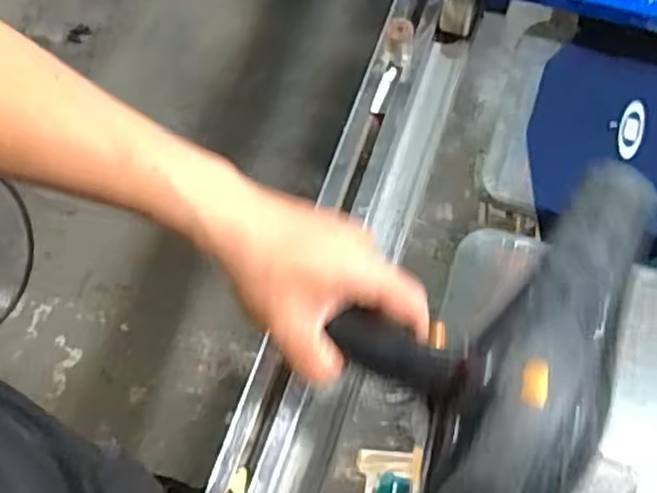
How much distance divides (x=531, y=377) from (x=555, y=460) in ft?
0.14

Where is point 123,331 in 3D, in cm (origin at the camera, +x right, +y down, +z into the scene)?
(-44.1, 18.4, 150.6)

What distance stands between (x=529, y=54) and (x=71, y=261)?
3.938 ft

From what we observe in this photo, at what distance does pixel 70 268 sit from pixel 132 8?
2.082 feet

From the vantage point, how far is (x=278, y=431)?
51.7 cm

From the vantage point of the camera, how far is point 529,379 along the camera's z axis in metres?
0.36

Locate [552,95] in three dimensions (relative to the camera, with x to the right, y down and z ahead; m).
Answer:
(0.205, -0.137, 0.661)

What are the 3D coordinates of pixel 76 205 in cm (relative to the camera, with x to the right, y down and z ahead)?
(-57.2, -9.0, 159.8)

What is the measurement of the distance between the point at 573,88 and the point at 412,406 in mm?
860

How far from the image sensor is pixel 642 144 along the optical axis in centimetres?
64.0

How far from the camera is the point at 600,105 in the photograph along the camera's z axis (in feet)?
2.14

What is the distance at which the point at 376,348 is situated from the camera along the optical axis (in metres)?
0.41

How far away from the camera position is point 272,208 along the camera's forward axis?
41.6 centimetres

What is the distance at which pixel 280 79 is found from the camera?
1.74m

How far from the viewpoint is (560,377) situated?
0.37m

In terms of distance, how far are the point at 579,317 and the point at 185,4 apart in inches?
61.38

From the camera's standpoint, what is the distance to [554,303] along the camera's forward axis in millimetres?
393
